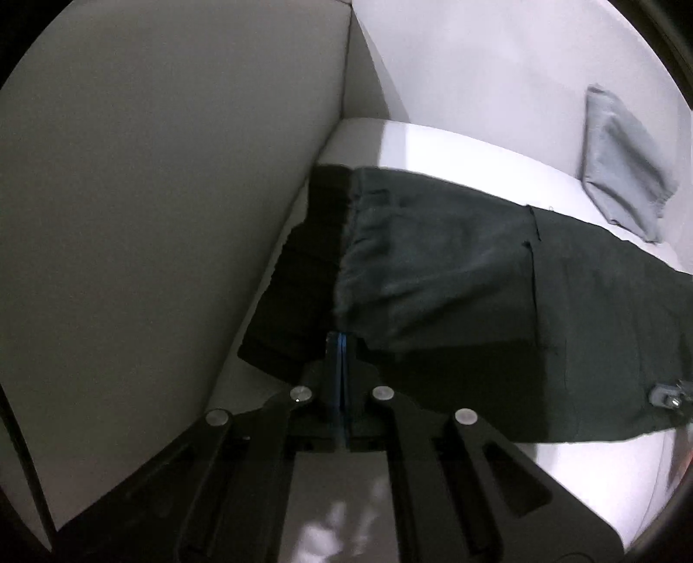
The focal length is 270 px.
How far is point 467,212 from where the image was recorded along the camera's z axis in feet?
0.69

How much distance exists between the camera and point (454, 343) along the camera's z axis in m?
0.15

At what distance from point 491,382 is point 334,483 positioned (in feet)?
0.35

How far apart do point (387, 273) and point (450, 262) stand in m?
0.05

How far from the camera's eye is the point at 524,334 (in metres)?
0.15

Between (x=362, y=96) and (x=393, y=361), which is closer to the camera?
(x=393, y=361)

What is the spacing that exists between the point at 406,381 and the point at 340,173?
17.4 centimetres

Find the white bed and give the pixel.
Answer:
(455,147)

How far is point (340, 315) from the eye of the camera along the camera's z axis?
153 millimetres

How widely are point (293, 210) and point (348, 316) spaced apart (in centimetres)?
12.2

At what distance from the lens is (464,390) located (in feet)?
0.44

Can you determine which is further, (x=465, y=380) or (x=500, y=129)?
(x=500, y=129)

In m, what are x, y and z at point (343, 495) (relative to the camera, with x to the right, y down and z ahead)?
(0.001, 0.112, 0.104)

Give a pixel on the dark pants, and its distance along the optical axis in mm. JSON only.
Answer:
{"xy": [455, 269], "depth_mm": 175}

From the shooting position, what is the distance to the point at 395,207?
206mm

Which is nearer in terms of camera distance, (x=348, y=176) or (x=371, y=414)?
(x=371, y=414)

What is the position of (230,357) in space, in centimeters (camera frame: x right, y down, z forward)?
(-7.2, 5.2, 15.8)

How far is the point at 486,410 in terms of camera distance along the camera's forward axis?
0.13 m

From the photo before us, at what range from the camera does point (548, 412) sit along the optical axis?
118 mm
